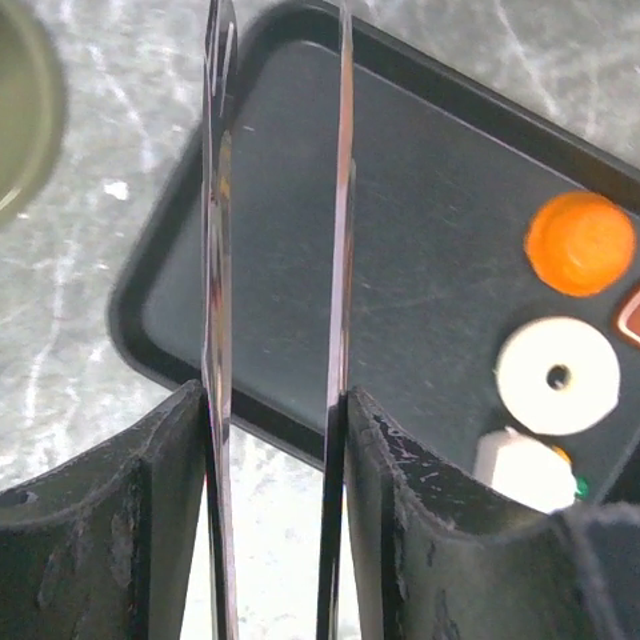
**If y coordinates were measured upward from the bottom edge of the photo, which of the white doughnut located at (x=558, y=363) or the orange pastry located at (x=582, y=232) would have the larger y?**
the orange pastry

**Say the white doughnut is blown rightward. Does it drift toward the middle or the edge of the image?**
the edge

**If the left side of the image is trimmed away right up to the gripper, is the orange pastry removed?**
no

**Does the black tray located at (x=464, y=160) come before or after the image centre in a right-to-left scan?**
before

